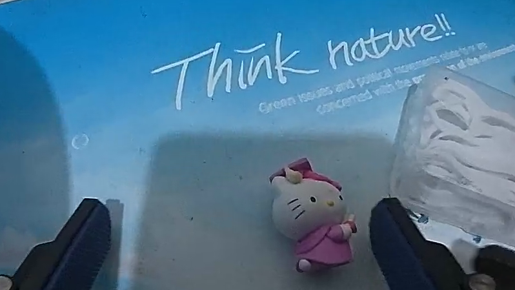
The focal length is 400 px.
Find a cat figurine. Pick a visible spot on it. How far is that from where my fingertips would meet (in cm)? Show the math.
Where the fingertips would meet: at (240, 200), depth ≈ 13.1 cm
Cat figurine: at (308, 211), depth ≈ 11.0 cm
Forward = object depth − fingertip depth = 11.0 − 13.1 = -2.1 cm
Right of the fingertips ≈ 2.0 cm
Down from the fingertips ≈ -0.2 cm
Straight-line distance = √(forward² + right² + down²) = √((-2.1)² + 2.0² + (-0.2)²) = 2.9 cm
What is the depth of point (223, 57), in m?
0.173
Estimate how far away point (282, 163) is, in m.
0.141
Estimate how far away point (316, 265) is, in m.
0.108
